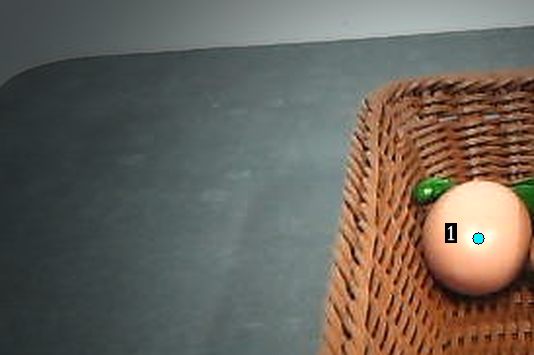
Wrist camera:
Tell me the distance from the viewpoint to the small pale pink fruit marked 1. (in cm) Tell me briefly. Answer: Around 33.5 centimeters.
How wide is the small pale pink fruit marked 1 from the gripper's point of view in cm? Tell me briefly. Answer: Close to 4.1 centimeters.
